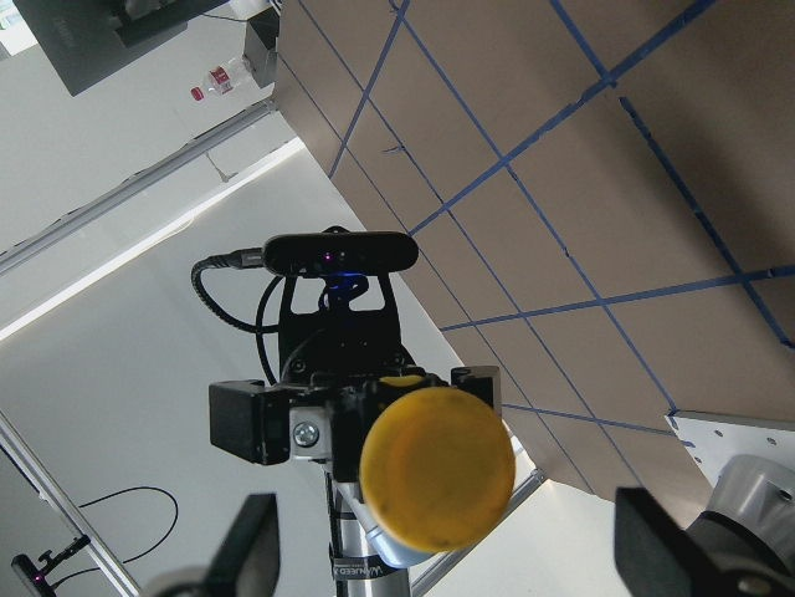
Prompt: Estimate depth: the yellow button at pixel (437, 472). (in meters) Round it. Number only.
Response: 0.14

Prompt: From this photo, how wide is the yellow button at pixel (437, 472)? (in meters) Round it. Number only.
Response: 0.04

